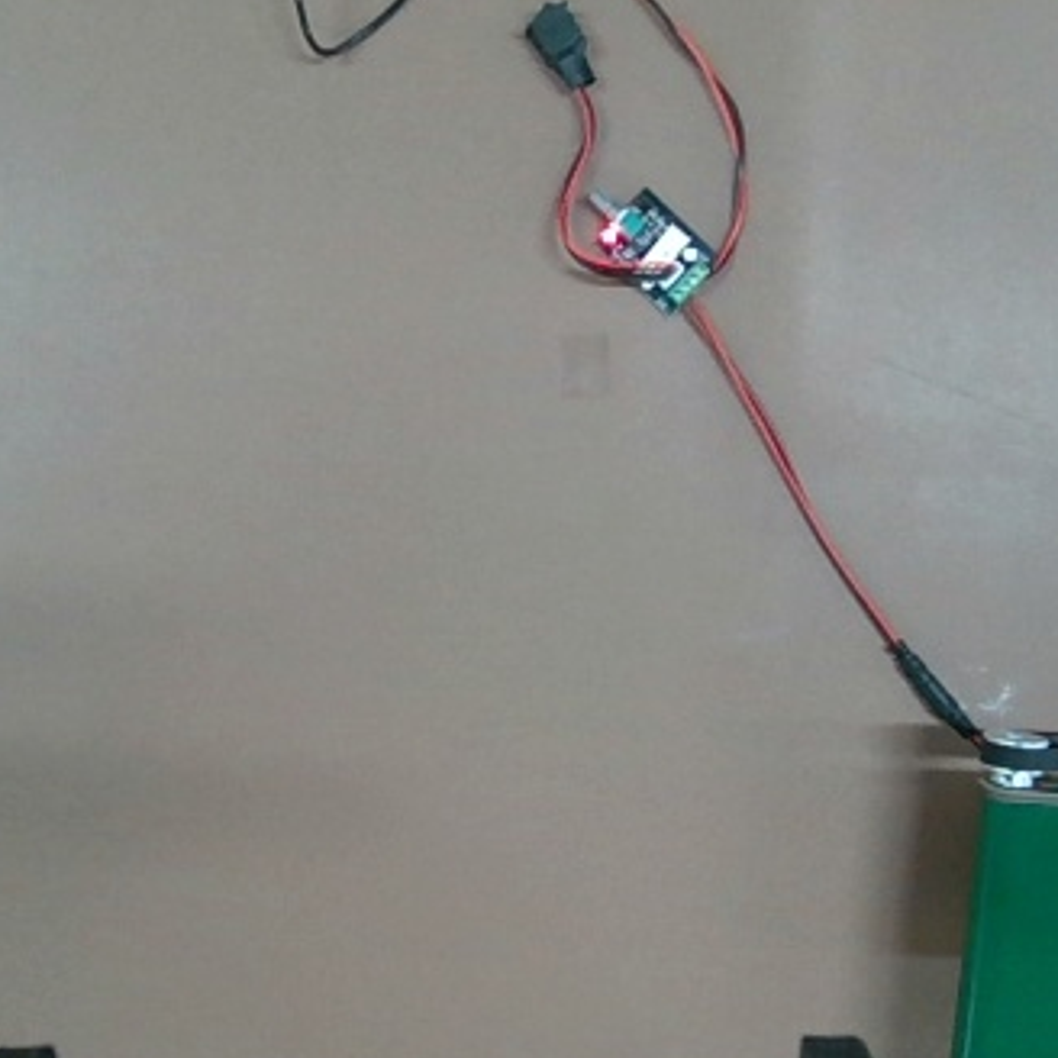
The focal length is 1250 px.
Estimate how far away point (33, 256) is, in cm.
57.8
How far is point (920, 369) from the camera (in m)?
0.593
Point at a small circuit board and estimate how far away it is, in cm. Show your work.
Position in the image: (640, 230)
Endpoints: (610, 205), (694, 289)
Span in pixels = sqrt((694 - 610)^2 + (289 - 205)^2) = 119 px
True span ≈ 5.5 cm
Depth = focal length * true span / span in pixels = 1250 * 5.5 / 119 = 57.8 cm
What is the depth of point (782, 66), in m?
0.575
